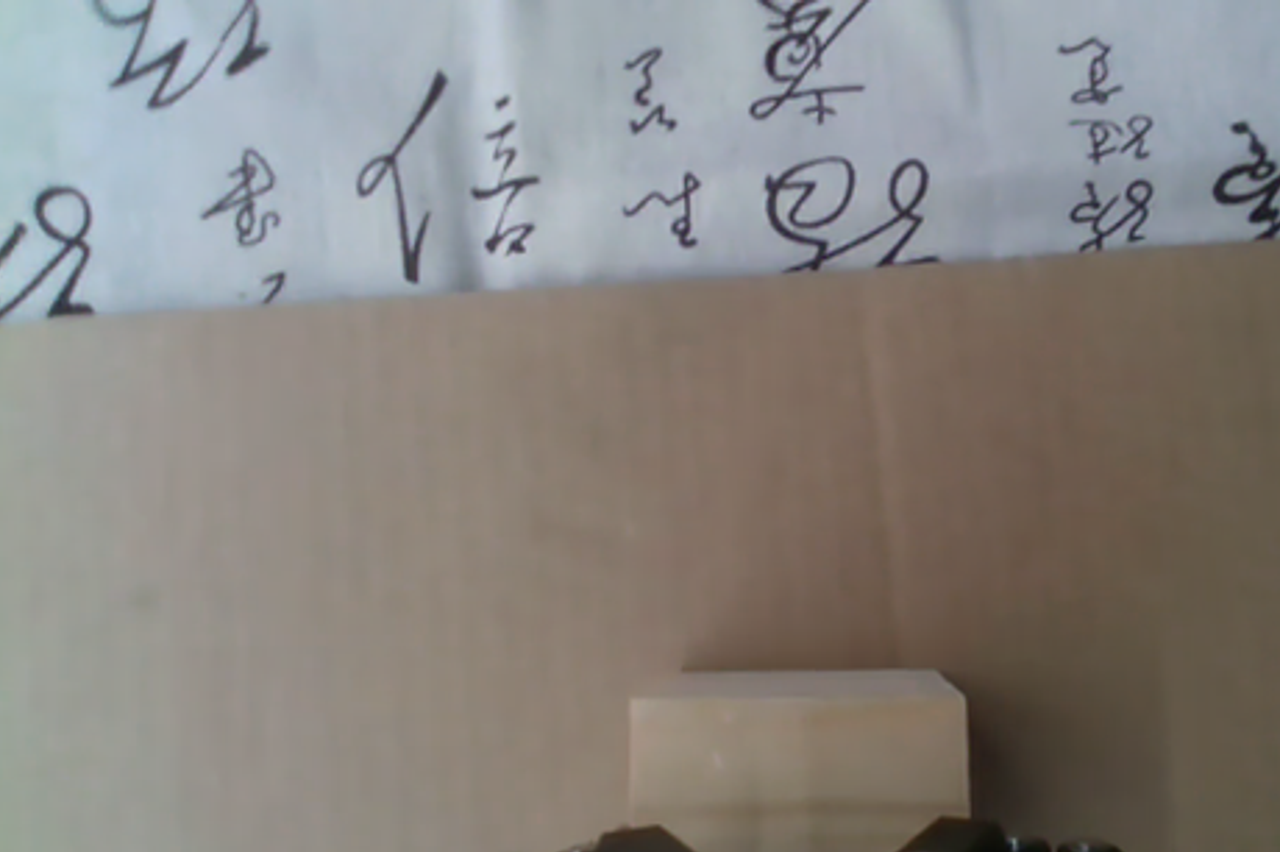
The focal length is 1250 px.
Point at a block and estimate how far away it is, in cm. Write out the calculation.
Location: (800, 767)
Endpoints: (630, 779), (966, 779)
Size in the image = 966 − 630 = 336 px
Actual size ≈ 5.1 cm
Depth = focal length × actual size ÷ size in the image = 1250 × 5.1 ÷ 336 = 19.0 cm
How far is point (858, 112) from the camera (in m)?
0.30
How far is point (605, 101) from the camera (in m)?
0.30
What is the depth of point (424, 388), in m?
0.29
